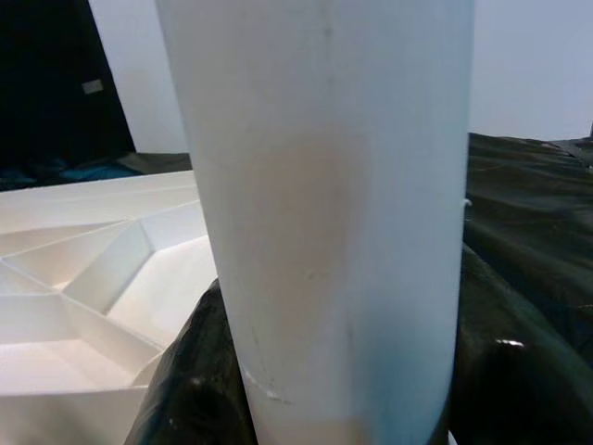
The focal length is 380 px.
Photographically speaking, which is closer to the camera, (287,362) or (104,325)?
(287,362)

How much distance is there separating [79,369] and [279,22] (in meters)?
0.21

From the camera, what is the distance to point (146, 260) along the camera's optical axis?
286mm

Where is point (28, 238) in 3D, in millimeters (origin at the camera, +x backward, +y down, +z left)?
(-315, 18, 224)

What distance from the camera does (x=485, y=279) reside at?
0.06m

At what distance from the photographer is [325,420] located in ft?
0.18

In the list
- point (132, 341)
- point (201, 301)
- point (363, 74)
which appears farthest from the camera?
point (132, 341)

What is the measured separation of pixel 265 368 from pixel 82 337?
203 mm

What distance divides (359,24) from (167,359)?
57 millimetres

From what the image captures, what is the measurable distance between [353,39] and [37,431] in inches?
7.82

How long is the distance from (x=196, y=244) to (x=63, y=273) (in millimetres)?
96

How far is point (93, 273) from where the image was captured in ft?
0.83

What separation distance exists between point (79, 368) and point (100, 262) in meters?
0.08

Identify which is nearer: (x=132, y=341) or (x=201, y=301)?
(x=201, y=301)

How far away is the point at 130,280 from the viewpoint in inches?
10.22

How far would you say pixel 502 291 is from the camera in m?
0.06

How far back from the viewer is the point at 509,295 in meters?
0.06

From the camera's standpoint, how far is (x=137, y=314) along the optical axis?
0.23m

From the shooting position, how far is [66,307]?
8.79 inches

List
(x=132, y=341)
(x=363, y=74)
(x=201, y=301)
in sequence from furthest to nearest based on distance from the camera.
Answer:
(x=132, y=341) > (x=201, y=301) > (x=363, y=74)

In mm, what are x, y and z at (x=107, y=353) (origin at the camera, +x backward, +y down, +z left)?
(-203, 74, 102)

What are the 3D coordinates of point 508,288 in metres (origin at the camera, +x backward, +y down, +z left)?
(-0.062, 0.012, -0.035)

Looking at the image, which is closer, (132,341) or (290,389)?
(290,389)
